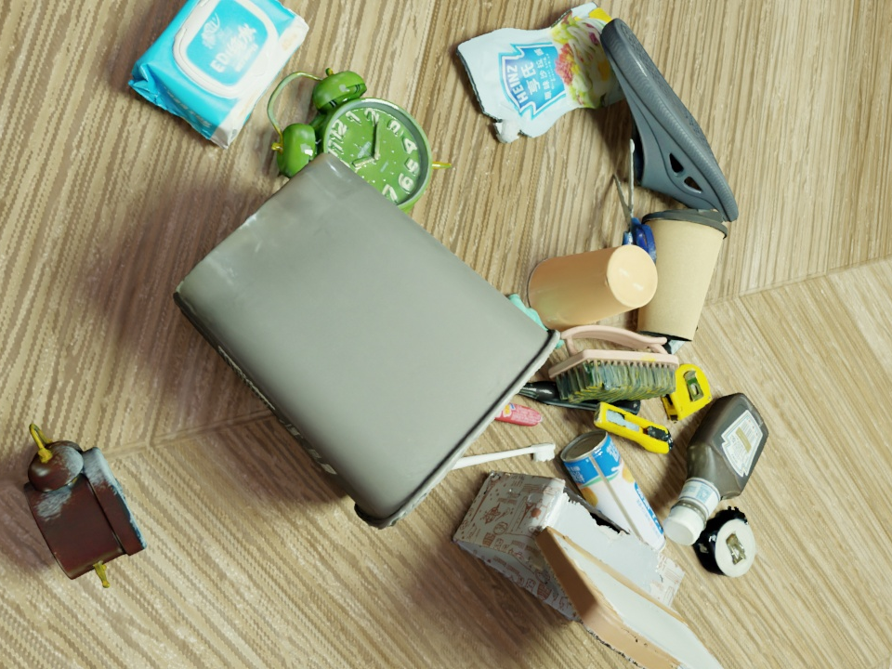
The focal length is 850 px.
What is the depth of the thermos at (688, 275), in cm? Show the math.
Edges: (685, 208), (679, 340)
Actual span parallel to the image plane ≈ 14.2 cm
Apparent span = √((685 − 679)² + (340 − 208)²) = 132 px
Depth = focal length × actual span ÷ apparent span = 850 × 14.2 ÷ 132 = 91.4 cm
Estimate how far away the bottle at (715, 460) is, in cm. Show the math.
Edges: (748, 398), (678, 544)
Actual span parallel to the image plane ≈ 17.3 cm
Apparent span = √((748 − 678)² + (544 − 398)²) = 162 px
Depth = focal length × actual span ÷ apparent span = 850 × 17.3 ÷ 162 = 90.8 cm
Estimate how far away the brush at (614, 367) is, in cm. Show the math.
Edges: (551, 367), (678, 367)
Actual span parallel to the image plane ≈ 12.8 cm
Apparent span = 678 − 551 = 127 px
Depth = focal length × actual span ÷ apparent span = 850 × 12.8 ÷ 127 = 85.7 cm
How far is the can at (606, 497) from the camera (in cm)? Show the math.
Edges: (588, 432), (657, 550)
Actual span parallel to the image plane ≈ 13.9 cm
Apparent span = √((657 − 588)² + (550 − 432)²) = 137 px
Depth = focal length × actual span ÷ apparent span = 850 × 13.9 ÷ 137 = 86.2 cm
